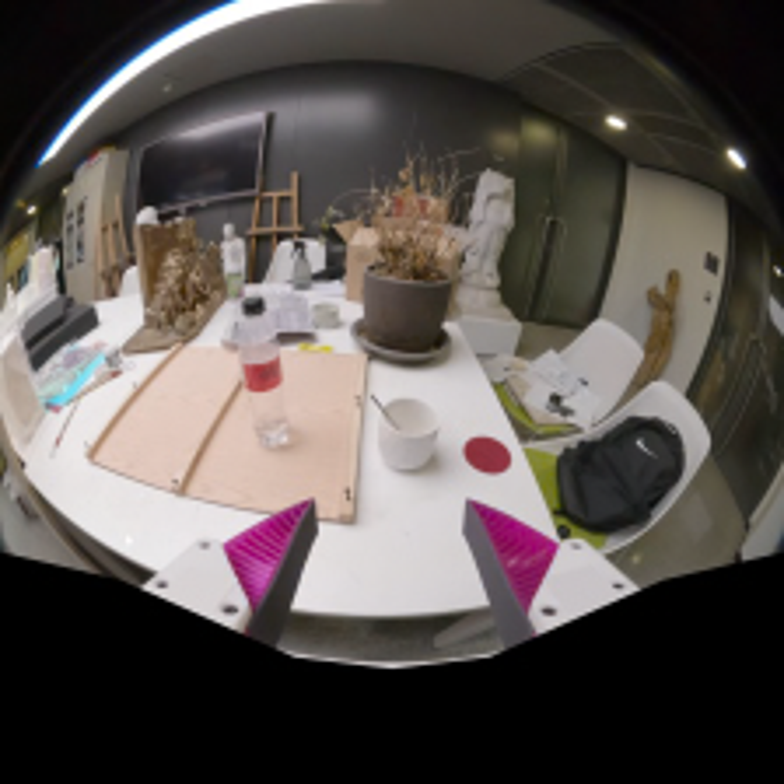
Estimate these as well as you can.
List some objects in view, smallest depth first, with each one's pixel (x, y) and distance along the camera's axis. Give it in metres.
1. clear plastic bottle: [257, 337], 0.369 m
2. white cup: [407, 442], 0.424 m
3. wooden board: [187, 432], 0.470 m
4. red round coaster: [488, 456], 0.514 m
5. potted dried plant: [407, 295], 0.657 m
6. black backpack: [614, 481], 0.686 m
7. white cup: [323, 313], 0.848 m
8. cardboard box: [362, 243], 0.963 m
9. white chair: [607, 358], 1.120 m
10. white statue: [491, 218], 1.966 m
11. white chair: [281, 267], 1.987 m
12. wooden easel: [278, 232], 2.313 m

